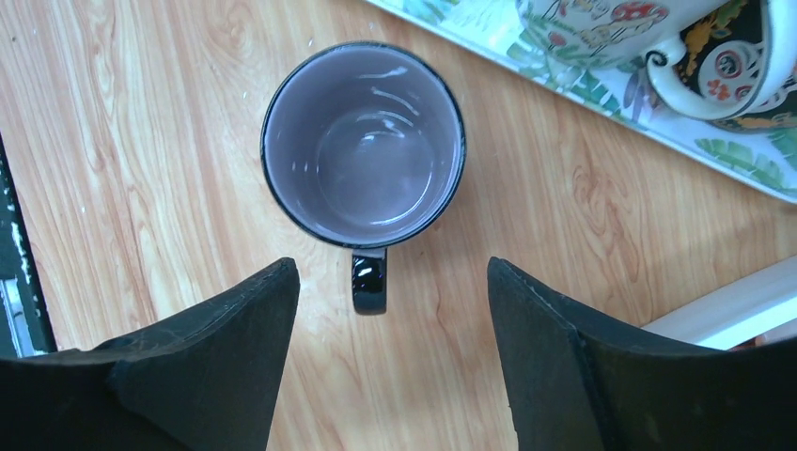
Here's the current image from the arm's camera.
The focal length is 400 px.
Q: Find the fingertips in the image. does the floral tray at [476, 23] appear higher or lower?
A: In the image, the floral tray at [476, 23] appears higher than the fingertips.
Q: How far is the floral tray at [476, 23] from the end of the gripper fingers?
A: That's about 18.5 centimeters.
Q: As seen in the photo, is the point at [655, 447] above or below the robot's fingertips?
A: The point at [655, 447] appears below the robot's fingertips in the photo.
